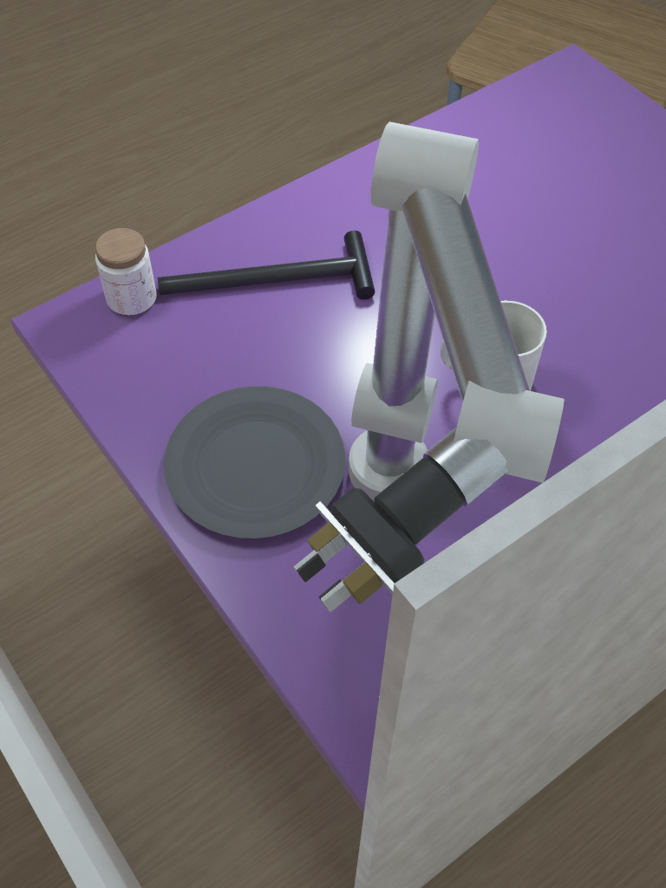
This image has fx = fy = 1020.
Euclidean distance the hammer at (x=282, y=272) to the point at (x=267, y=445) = 0.28 m
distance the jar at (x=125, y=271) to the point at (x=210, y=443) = 0.26 m
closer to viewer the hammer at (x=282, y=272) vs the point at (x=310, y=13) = The hammer at (x=282, y=272)
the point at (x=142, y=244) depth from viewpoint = 1.34 m
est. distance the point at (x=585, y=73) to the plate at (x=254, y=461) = 0.94 m
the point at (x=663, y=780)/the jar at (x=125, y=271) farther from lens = The point at (x=663, y=780)
